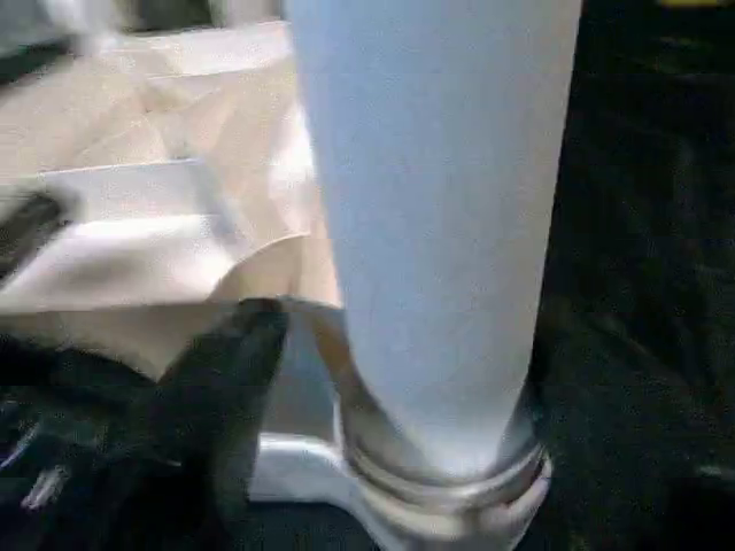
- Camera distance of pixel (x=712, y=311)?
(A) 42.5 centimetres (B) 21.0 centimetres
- B
